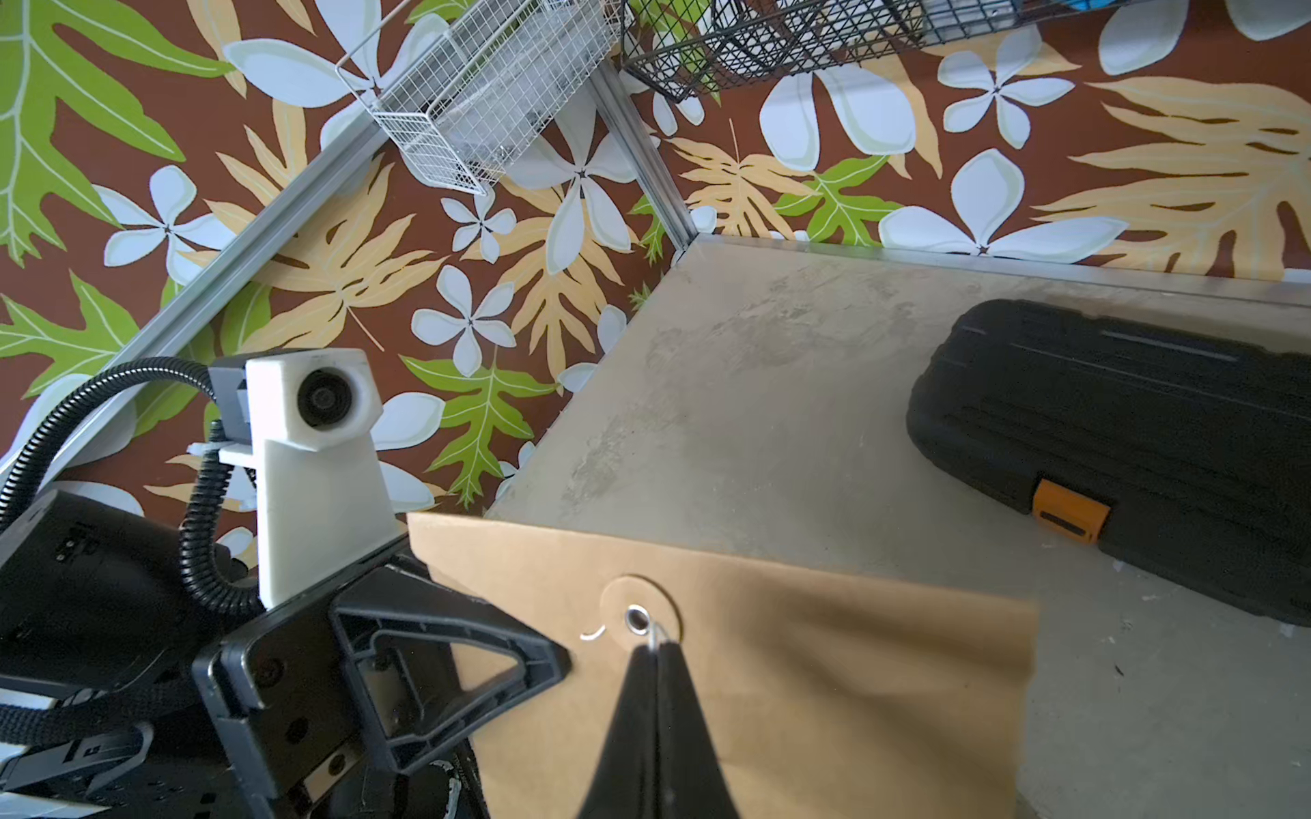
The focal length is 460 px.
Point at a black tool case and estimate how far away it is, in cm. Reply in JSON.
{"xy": [1158, 419], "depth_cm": 29.6}
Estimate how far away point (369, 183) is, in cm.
54.6
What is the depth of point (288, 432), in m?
0.15
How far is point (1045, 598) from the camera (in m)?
0.33
